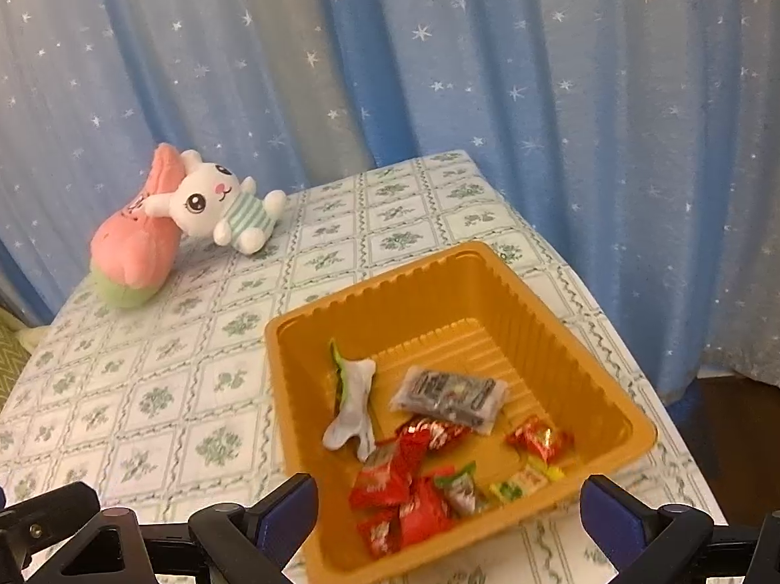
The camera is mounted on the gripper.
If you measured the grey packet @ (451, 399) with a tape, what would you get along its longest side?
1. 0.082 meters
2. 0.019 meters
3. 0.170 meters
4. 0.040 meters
1. 0.082 meters

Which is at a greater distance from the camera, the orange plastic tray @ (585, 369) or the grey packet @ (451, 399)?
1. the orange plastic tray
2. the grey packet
2. the grey packet

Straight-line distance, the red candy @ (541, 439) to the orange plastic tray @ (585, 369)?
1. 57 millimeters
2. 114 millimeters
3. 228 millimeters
1. 57 millimeters

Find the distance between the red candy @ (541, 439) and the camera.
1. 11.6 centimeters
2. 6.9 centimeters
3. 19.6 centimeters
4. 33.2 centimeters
4. 33.2 centimeters

